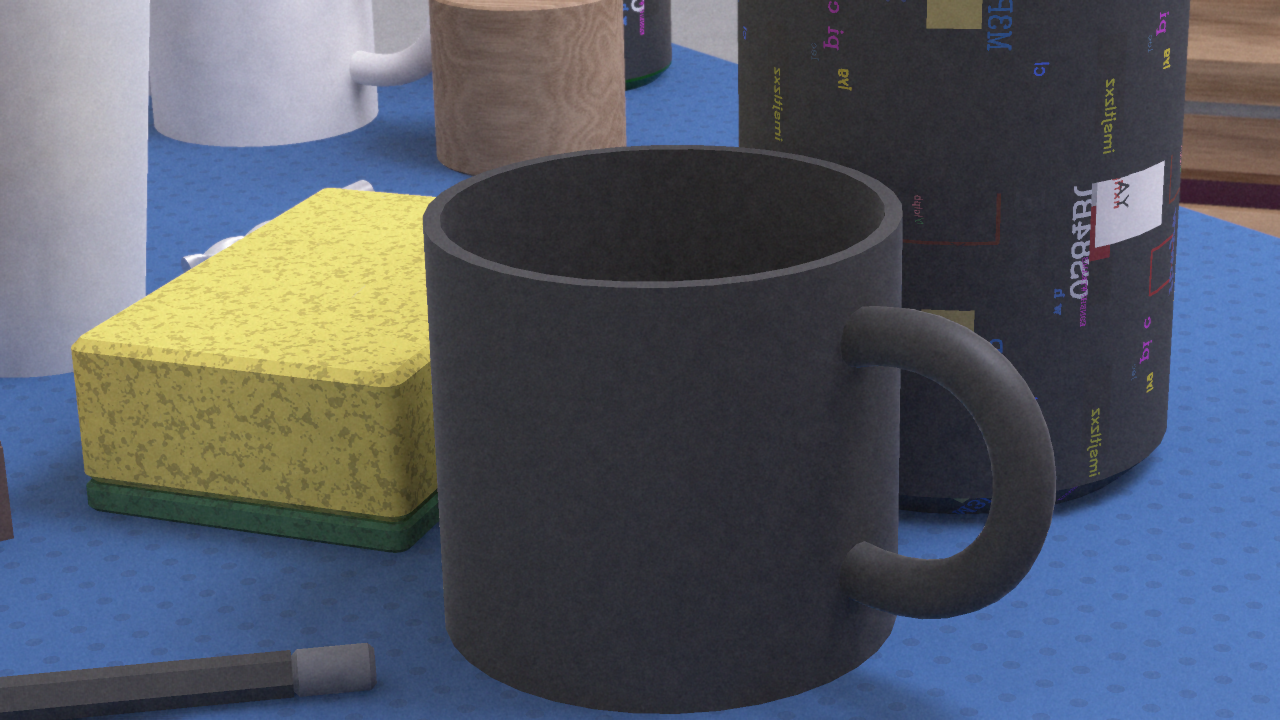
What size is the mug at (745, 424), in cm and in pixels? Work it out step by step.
Actual size ≈ 10.5 cm
Edges: (435, 442), (1039, 408)
Size in pixels = √((1039 - 435)² + (442 - 408)²) = 605 px
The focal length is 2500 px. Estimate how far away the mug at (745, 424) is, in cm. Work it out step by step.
Distance = focal length × actual size / size in pixels = 2500 × 10.5 / 605 = 43.4 cm
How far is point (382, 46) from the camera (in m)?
3.815
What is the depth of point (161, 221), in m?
0.684
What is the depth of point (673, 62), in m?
0.839
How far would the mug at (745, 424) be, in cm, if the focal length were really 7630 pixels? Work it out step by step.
Distance = focal length × actual size / size in pixels = 7630 × 10.5 / 605 = 132.4 cm
